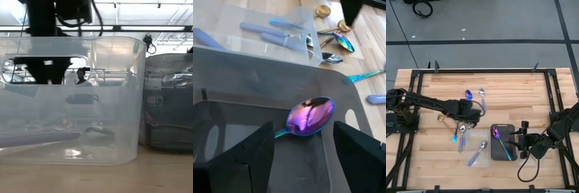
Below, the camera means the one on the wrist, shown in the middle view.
left shift needed to align gripper with the dark tray at pixel column 200, row 64?
1: No
2: Yes
-> 2
How much do the fingers need to go left or right to get in line with the iridescent spoon at pixel column 311, row 116?
-> 0.014 meters to the right
In the wrist-mounted camera's frame, is an up or a down shift needed to point at the dark tray at pixel column 200, row 64?
1: down
2: up
-> 2
Given the gripper's current pointing direction, how far ahead of the fingertips is the dark tray at pixel column 200, row 64?
1: 0.052 meters
2: 0.081 meters
-> 2
